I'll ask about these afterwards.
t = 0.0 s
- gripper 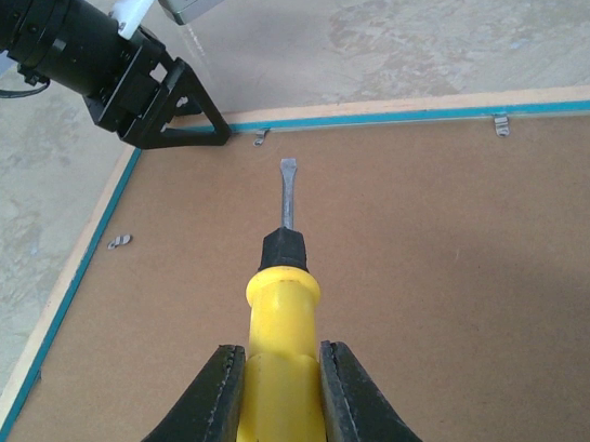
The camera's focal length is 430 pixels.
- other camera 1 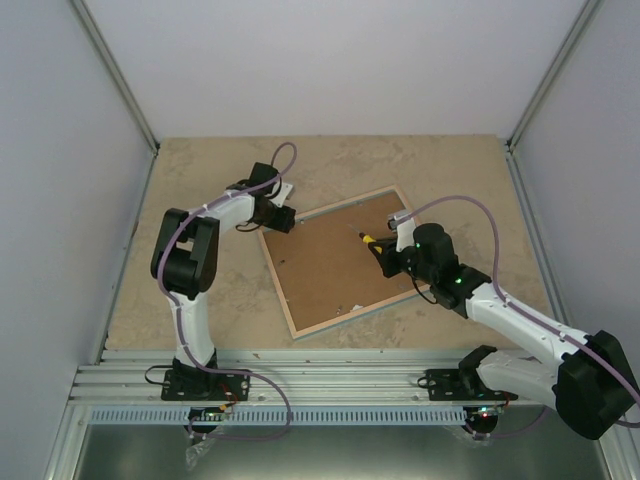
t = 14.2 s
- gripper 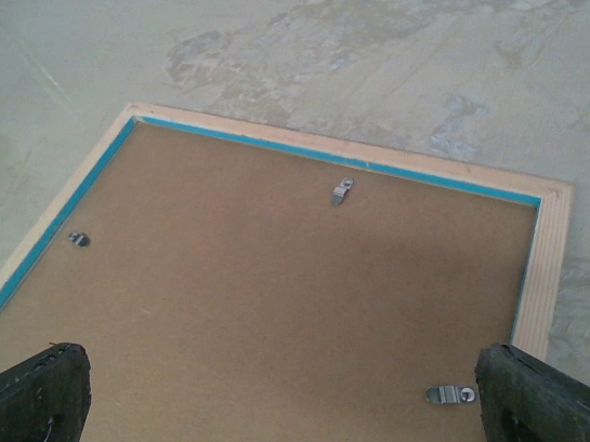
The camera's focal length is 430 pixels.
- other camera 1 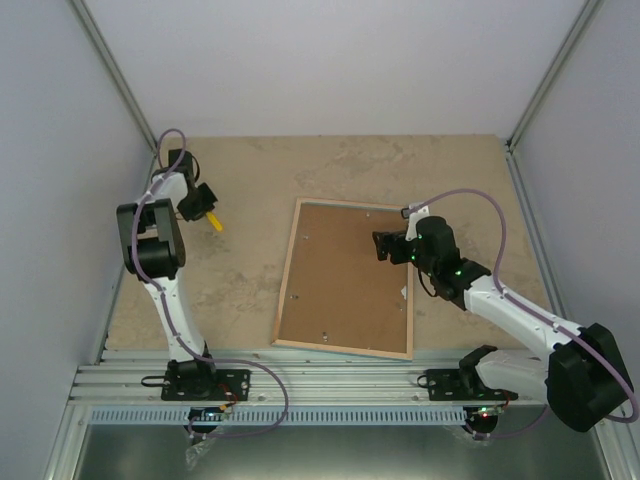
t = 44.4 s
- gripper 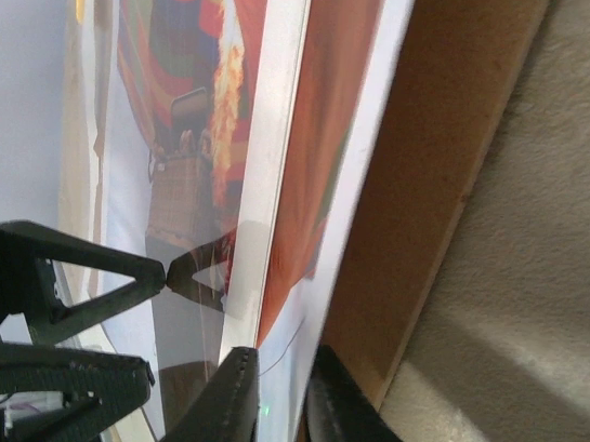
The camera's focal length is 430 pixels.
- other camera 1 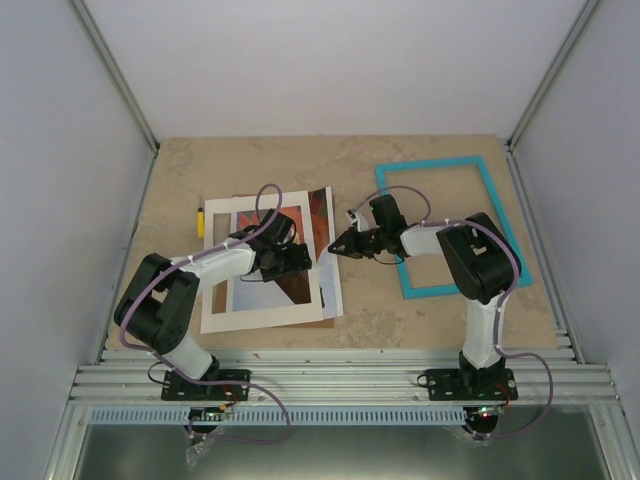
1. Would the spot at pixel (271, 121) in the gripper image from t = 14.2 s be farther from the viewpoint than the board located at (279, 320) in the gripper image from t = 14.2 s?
yes
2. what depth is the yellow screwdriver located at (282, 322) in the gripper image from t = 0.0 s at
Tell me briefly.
Approximately 3.7in.
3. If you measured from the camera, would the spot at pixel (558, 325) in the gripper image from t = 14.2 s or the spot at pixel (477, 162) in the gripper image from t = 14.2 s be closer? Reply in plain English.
Closer: the spot at pixel (558, 325) in the gripper image from t = 14.2 s
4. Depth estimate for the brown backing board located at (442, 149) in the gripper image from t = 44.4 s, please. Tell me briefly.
About 3.5in.
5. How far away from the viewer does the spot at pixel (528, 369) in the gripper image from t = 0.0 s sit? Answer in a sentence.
The depth is 8.3in.
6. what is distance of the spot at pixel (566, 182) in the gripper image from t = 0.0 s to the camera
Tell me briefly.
10.3in.
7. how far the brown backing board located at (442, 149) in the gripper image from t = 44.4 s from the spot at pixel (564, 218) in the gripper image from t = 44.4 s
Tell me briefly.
Around 1.1in, point to point.
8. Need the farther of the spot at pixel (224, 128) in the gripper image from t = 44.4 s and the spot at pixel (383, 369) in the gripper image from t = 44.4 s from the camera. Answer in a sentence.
That would be the spot at pixel (224, 128) in the gripper image from t = 44.4 s.
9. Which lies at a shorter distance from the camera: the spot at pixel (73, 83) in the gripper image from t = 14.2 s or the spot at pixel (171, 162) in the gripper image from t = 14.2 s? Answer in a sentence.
The closer one is the spot at pixel (171, 162) in the gripper image from t = 14.2 s.
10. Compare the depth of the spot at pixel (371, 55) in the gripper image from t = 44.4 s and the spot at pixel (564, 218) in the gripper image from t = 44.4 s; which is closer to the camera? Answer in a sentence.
The spot at pixel (564, 218) in the gripper image from t = 44.4 s is closer.
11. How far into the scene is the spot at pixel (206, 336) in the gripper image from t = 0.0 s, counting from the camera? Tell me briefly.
Roughly 10.4in.
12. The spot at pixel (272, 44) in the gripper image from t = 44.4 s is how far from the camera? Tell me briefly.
Close to 5.0in.
